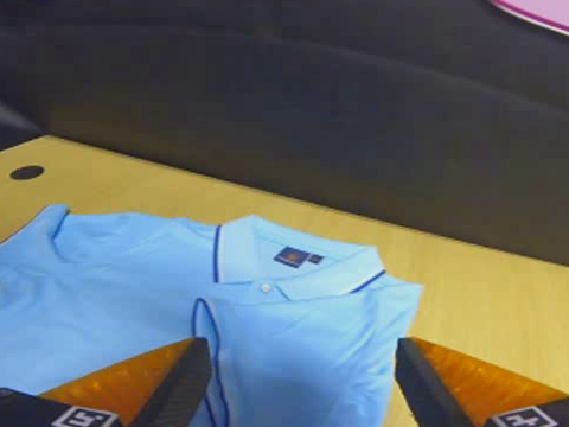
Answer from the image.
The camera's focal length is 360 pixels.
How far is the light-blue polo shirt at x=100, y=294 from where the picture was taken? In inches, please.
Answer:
11.3 inches
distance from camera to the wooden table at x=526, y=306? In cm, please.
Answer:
36.0 centimeters
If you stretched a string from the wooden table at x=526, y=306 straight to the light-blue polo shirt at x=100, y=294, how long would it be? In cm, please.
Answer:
48.3 centimeters
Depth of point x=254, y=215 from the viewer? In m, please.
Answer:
0.434 meters
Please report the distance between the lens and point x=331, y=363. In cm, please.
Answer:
27.2 centimeters
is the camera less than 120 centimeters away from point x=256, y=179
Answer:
Yep
